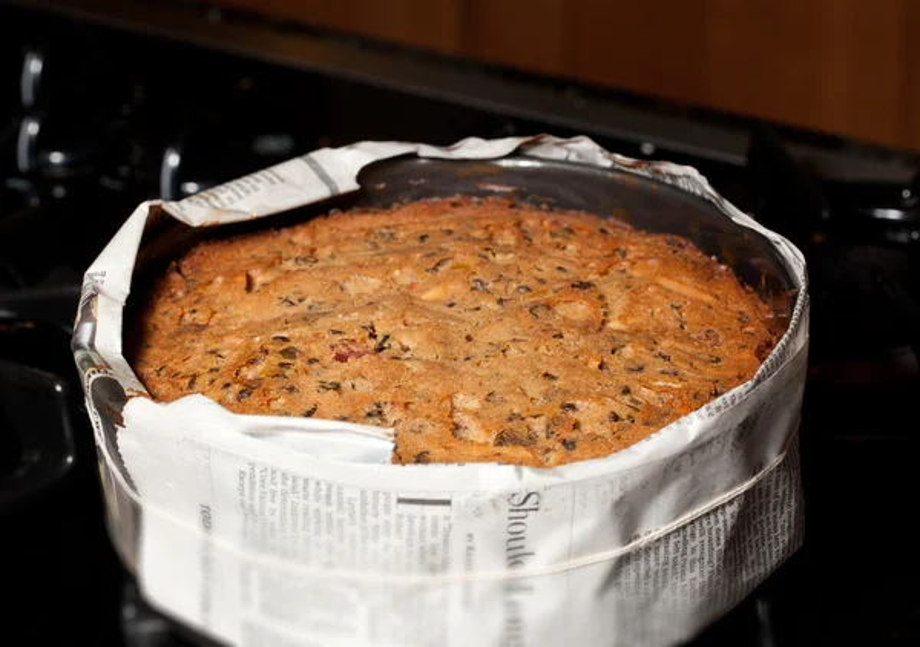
- Which is nearer to the camera, would you say: the spot at x=95, y=364 or the spot at x=480, y=177?
- The spot at x=95, y=364
- please estimate depth for the baked cake seen at x=456, y=327
[metres]
- 0.614 m
- What's the range from the camera to the spot at x=367, y=394 (metres)?
- 0.576 m
- From where this photo was taken, how far away is the spot at x=911, y=278 (metres)?
- 0.765 m
- I'd like to know the distance between the baked cake seen at x=456, y=327 and the spot at x=480, y=177. [metres]
- 0.120 m
- Please compute the straight-line distance between the spot at x=367, y=394 and the spot at x=95, y=364. [metres]
- 0.091 m
